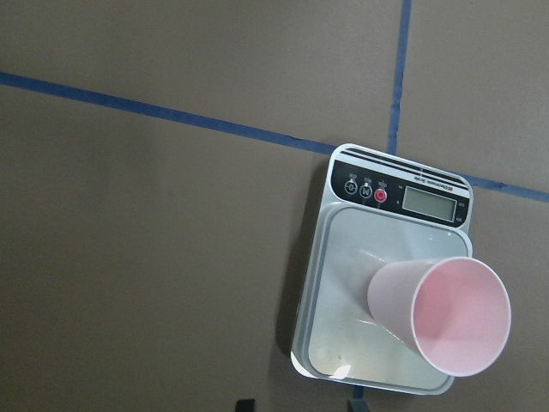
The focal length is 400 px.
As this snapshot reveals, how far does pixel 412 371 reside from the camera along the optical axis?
35.4 cm

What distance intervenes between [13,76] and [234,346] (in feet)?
0.948

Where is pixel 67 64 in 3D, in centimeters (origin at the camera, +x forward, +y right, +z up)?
(33.1, -17.2, 11.9)

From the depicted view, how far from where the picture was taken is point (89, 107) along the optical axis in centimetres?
33.3

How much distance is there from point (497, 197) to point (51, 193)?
1.379 ft

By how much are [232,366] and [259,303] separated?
5.8 cm

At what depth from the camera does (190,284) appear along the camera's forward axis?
343mm

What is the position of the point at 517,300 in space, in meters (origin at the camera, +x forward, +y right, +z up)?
(0.412, 0.251, -0.096)

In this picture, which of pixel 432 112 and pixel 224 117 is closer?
pixel 224 117

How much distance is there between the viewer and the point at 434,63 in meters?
0.404

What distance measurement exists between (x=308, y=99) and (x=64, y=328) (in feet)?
0.941

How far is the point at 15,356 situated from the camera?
0.312 m

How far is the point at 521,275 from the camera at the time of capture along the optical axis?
41.4 cm

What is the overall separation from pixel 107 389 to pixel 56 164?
18.8 centimetres

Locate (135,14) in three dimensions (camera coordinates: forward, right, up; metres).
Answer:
(0.344, -0.121, 0.168)

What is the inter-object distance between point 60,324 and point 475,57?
1.530 feet

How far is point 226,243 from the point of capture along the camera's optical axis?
0.351 metres

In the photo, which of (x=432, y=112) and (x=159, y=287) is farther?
(x=432, y=112)

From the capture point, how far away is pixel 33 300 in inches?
12.47

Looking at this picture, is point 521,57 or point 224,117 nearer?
point 224,117

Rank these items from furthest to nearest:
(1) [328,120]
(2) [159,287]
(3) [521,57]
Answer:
(3) [521,57] → (1) [328,120] → (2) [159,287]

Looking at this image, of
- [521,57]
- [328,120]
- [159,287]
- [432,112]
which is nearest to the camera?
[159,287]

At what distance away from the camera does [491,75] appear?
0.418 metres
